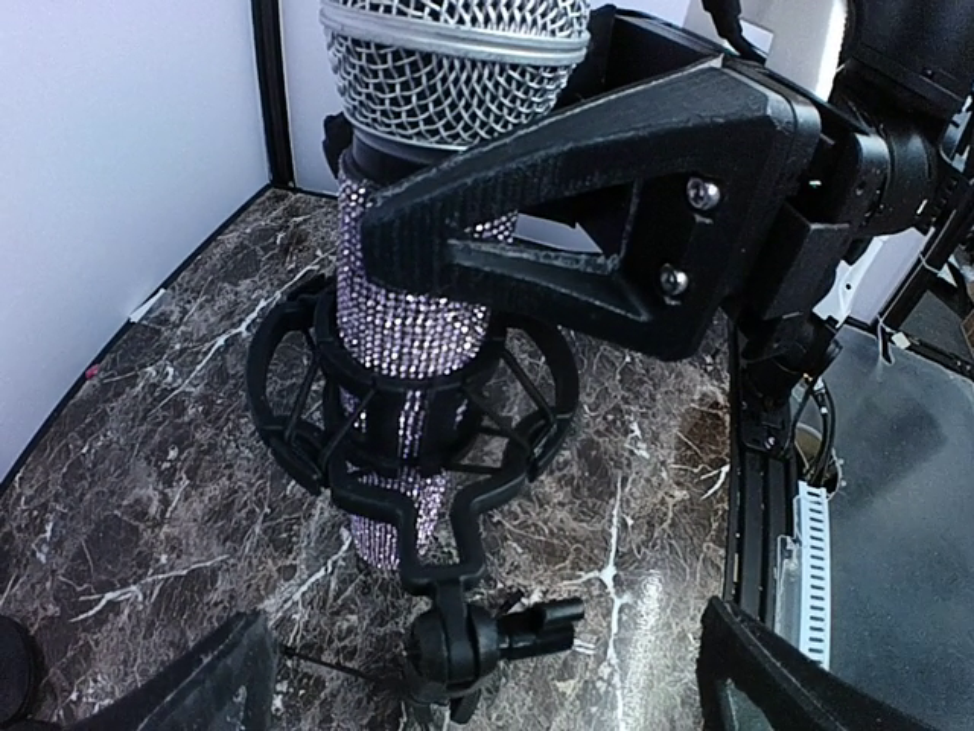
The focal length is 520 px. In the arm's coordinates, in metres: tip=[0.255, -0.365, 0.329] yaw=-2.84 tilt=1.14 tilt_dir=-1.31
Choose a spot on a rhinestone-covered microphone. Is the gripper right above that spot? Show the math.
Rhinestone-covered microphone: pixel (437, 76)
Spot straight below the gripper: (443, 720)
Gap right in the image: about -0.015 m
Gap up in the image: about 0.063 m
Image right, in the arm's axes = (cos(yaw), sin(yaw)) = (cos(-2.84), sin(-2.84)) = (-0.955, -0.297)
Image up, in the arm's axes = (-sin(yaw), cos(yaw)) = (0.297, -0.955)
Move = gap right * image right + gap up * image up = -0.015 * (-0.955, -0.297) + 0.063 * (0.297, -0.955) = (0.033, -0.056) m
Goal = tip + move = (0.255, -0.365) + (0.033, -0.056) = (0.288, -0.421) m
Distance to move = sqrt(0.033^2 + (-0.056)^2) = 0.065 m
Lined up (within 0.02 m)? 0.065 >= 0.02, so no
